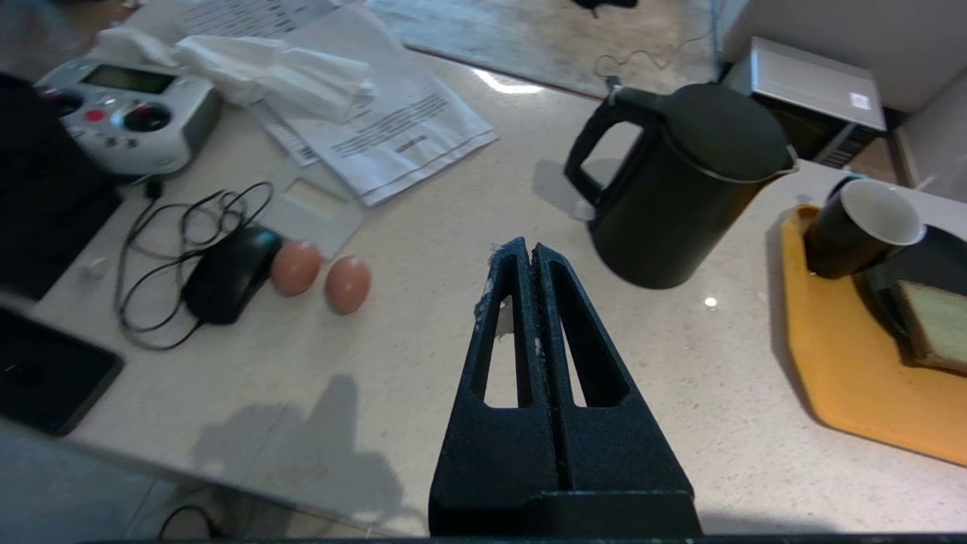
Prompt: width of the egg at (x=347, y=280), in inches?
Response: Best guess: 1.7 in.

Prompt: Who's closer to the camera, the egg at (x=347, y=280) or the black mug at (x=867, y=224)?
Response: It's the egg.

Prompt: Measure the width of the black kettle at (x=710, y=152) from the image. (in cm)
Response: Somewhere near 20.9 cm.

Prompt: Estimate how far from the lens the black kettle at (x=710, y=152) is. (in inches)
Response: The depth is 16.7 in.

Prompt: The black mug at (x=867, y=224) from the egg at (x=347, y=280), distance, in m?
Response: Just about 0.598 m.

